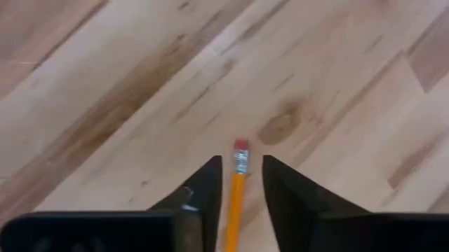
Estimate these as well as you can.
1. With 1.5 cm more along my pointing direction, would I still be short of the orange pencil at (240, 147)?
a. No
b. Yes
b. Yes
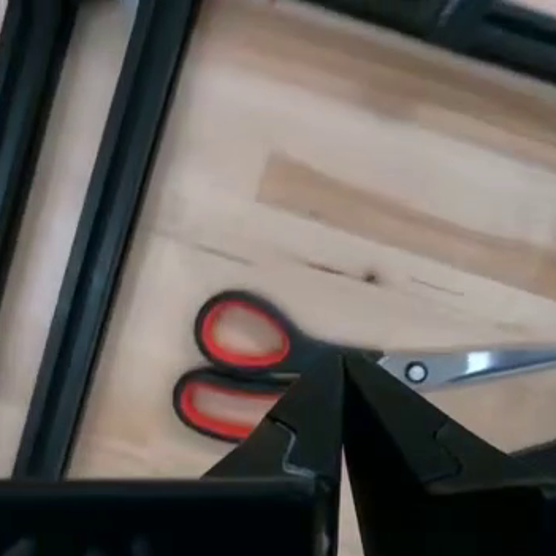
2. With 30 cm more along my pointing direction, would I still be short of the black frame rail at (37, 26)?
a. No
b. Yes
a. No
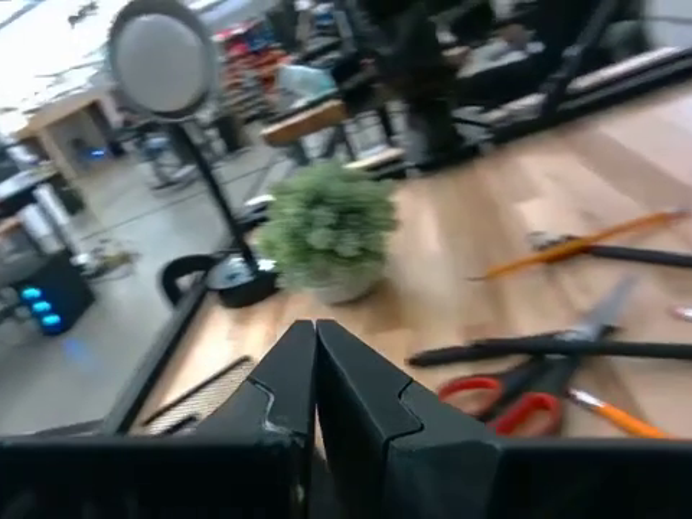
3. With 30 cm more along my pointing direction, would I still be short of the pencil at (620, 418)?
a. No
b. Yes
a. No
